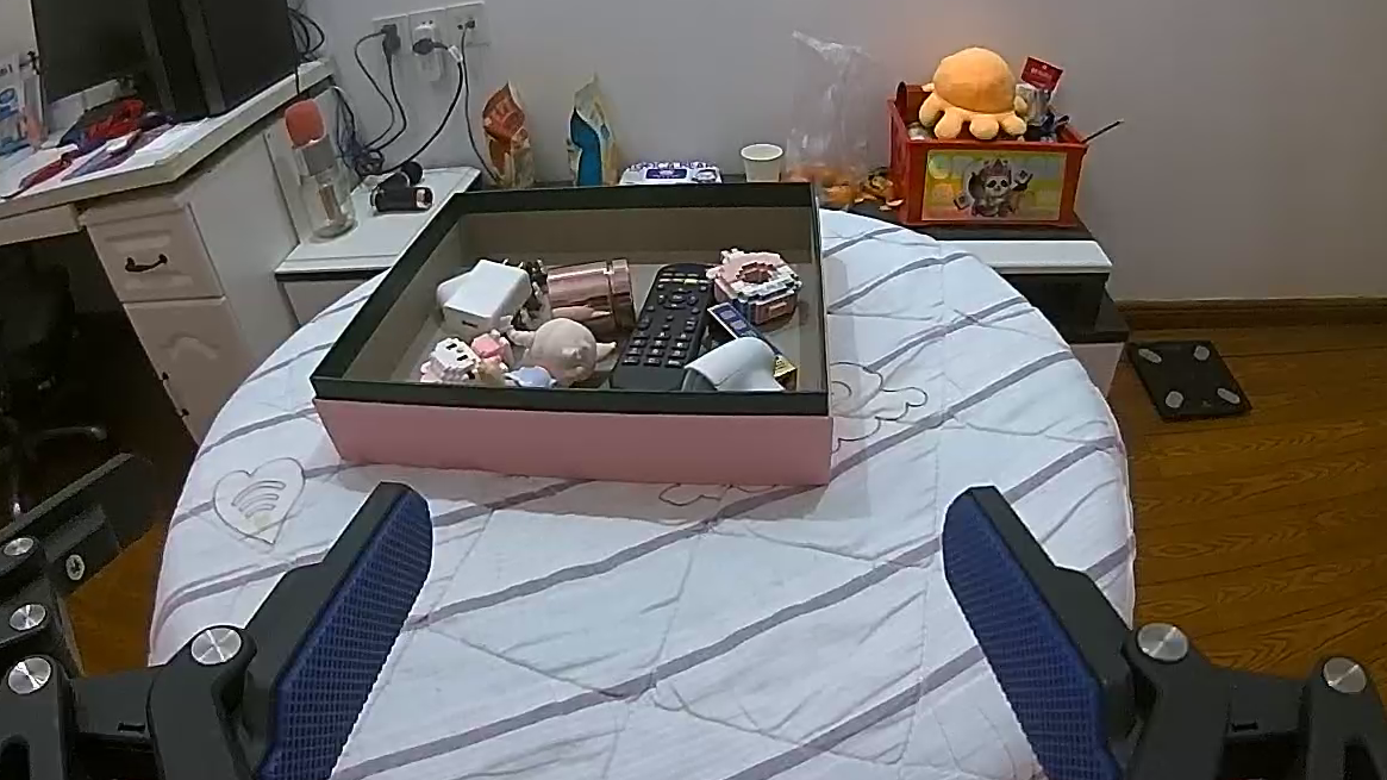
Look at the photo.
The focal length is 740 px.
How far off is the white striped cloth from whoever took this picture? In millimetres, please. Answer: Somewhere near 246 mm.
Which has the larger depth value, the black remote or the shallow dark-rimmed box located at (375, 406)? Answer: The black remote, by depth.
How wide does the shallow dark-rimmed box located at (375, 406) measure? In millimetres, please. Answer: Maybe 301 mm.
